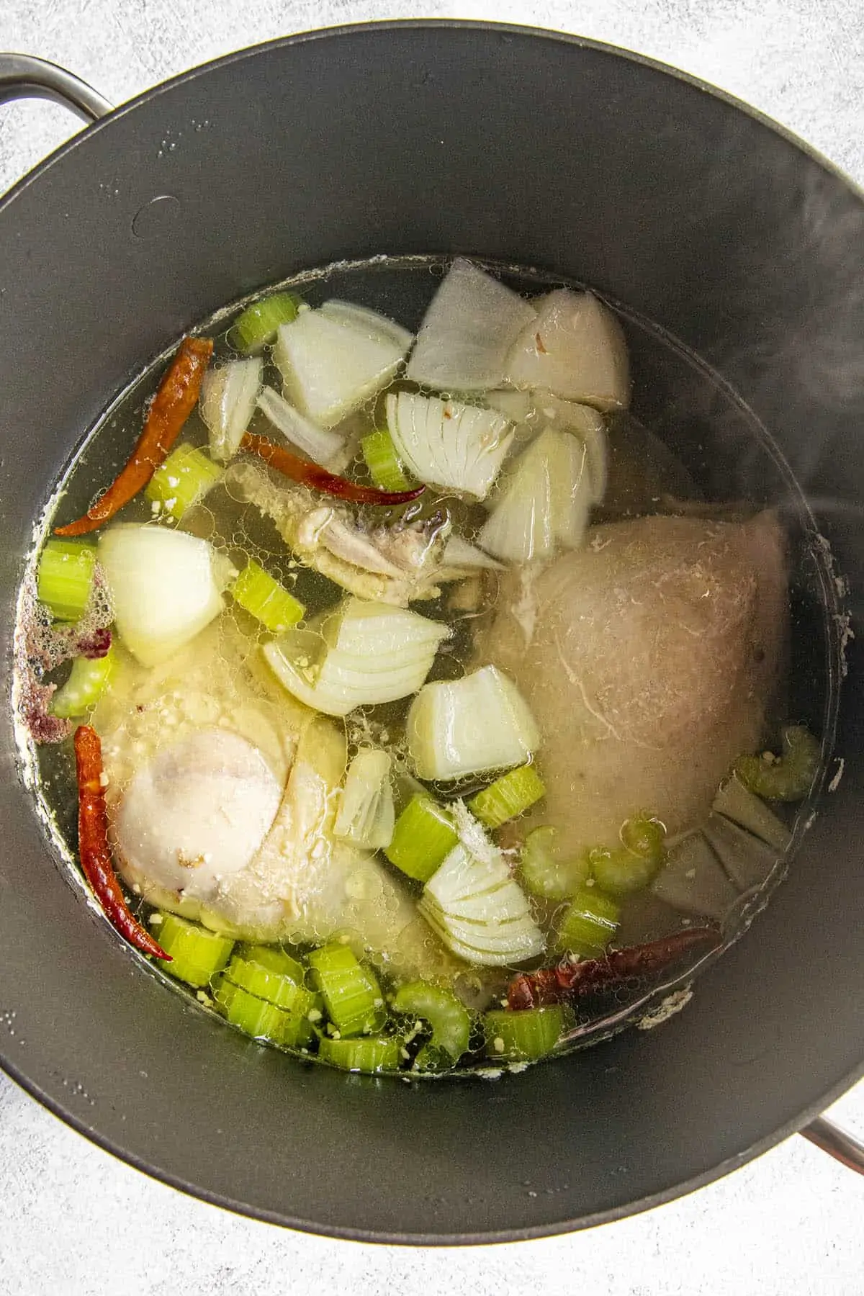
Range to the spot at pixel <804, 1038>? No need to be exact.
=> That's 13 inches.
Estimate how far the spot at pixel <691, 329> lies from the sliced celery at <262, 1017> in the physical scene. No need to be exact.
=> Approximately 9 inches.
In this picture, how far from the camera is the sliced celery at <262, 1017>? No need to be exact.
=> Roughly 14 inches.
Work out how far the bone in chicken piece at <245, 808> is from the camera's viewpoint. No need to be exact.
=> Roughly 14 inches.
What depth does the camera see the spot at pixel <691, 329> at? No need to be exact.
=> 15 inches.
Can you measure the spot at pixel <428, 298> to the bone in chicken piece at <245, 808>? No need to be exact.
=> Estimated: 6 inches.
Depth to the spot at pixel <406, 611>, please. No need to be exact.
=> The spot at pixel <406, 611> sits about 14 inches away.
